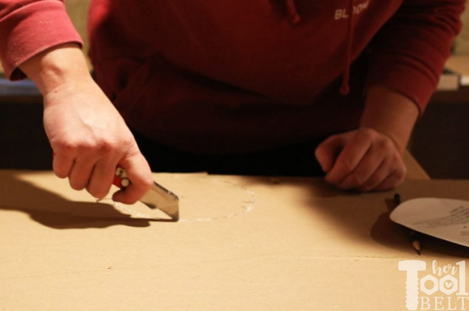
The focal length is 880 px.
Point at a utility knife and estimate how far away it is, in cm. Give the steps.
Pixel: (152, 196)
Endpoints: (115, 174), (179, 211)
Size in the image = sqrt((179 - 115)^2 + (211 - 174)^2) = 74 px
Actual size: about 7.4 cm
Depth = focal length * actual size / size in the image = 880 * 7.4 / 74 = 88.0 cm
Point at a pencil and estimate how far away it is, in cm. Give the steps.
Pixel: (411, 232)
Endpoints: (395, 194), (420, 254)
Size in the image = sqrt((420 - 395)^2 + (254 - 194)^2) = 65 px
Actual size: about 6.2 cm
Depth = focal length * actual size / size in the image = 880 * 6.2 / 65 = 83.9 cm
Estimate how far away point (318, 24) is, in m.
0.99
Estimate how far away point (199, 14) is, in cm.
97.5
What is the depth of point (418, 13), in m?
1.11
